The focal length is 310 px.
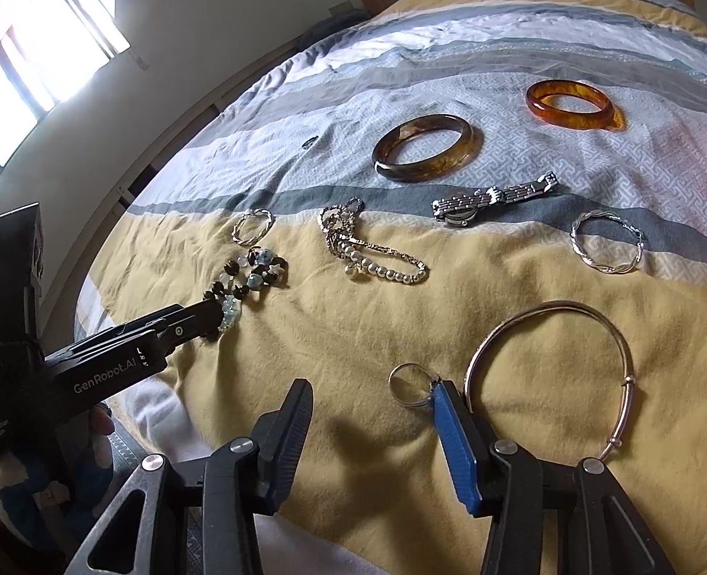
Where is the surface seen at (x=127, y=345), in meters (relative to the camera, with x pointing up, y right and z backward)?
(-0.023, -0.099, -0.106)

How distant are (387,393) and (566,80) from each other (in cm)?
29.2

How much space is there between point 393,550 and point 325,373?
0.081 m

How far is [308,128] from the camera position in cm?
33.0

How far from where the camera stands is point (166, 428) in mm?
168

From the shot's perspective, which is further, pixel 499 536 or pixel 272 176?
pixel 272 176

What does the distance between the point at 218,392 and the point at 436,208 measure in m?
0.158

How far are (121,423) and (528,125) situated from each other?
406 millimetres

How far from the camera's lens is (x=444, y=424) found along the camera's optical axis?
87mm

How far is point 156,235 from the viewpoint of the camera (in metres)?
0.372

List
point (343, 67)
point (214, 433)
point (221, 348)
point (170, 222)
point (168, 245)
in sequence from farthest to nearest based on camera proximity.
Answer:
point (343, 67) → point (170, 222) → point (168, 245) → point (221, 348) → point (214, 433)

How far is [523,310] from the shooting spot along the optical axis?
109mm

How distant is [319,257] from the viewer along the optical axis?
18.6 centimetres

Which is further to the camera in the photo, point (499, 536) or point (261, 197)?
point (261, 197)

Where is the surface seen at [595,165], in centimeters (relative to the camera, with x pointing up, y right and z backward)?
(7.5, 13.9, -12.8)

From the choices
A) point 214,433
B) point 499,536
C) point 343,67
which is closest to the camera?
point 499,536

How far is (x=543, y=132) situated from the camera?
0.163m

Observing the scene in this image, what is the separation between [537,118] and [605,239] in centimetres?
12.8

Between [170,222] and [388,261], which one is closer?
[388,261]

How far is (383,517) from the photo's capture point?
0.285 feet

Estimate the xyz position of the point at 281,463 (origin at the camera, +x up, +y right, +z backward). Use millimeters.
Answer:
(-45, -19, -69)

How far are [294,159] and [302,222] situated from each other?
0.347ft

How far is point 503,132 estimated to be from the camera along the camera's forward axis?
174mm
